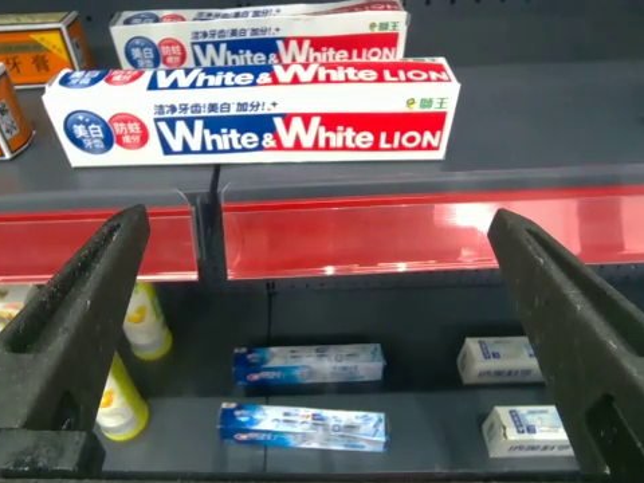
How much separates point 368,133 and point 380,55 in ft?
0.397

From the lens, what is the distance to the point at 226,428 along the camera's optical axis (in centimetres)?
51.9

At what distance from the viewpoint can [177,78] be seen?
0.218 meters

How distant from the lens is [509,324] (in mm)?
683

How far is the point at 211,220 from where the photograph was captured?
0.226m

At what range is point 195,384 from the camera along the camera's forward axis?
0.590 meters

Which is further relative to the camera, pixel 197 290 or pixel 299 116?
pixel 197 290

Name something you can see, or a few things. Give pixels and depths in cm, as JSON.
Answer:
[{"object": "white box", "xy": [251, 121], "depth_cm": 22.5}]

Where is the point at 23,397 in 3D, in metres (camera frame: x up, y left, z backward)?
(-0.026, 0.050, -0.069)

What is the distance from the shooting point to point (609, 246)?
0.247 m

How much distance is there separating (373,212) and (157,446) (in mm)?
471

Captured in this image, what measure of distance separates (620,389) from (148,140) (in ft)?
0.727

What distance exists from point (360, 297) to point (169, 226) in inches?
20.23

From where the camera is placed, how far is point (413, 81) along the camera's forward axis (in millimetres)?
218

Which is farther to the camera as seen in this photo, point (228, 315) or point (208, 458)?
point (228, 315)

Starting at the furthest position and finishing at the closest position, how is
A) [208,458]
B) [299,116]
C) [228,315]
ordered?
[228,315], [208,458], [299,116]

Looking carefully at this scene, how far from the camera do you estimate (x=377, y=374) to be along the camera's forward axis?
60.0cm

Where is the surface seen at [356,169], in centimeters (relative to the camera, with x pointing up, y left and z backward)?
(3.8, -1.8, -23.8)
